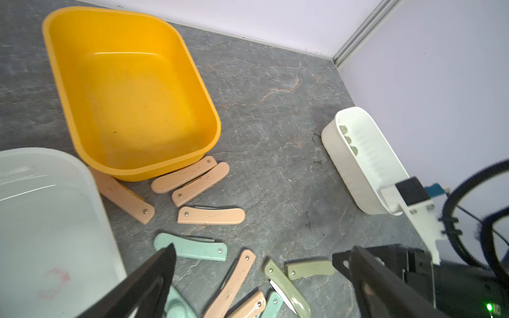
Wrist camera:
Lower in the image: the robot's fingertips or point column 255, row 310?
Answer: point column 255, row 310
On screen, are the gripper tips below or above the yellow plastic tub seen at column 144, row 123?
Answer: below
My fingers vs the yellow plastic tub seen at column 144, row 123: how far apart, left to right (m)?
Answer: 0.180 metres to the left
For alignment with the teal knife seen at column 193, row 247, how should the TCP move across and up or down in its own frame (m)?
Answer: 0.086 metres to the left, 0.126 metres down
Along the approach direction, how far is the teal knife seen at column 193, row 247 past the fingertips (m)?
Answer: 0.103 metres
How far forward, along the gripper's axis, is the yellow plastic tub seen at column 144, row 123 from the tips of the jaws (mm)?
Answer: 215 millimetres
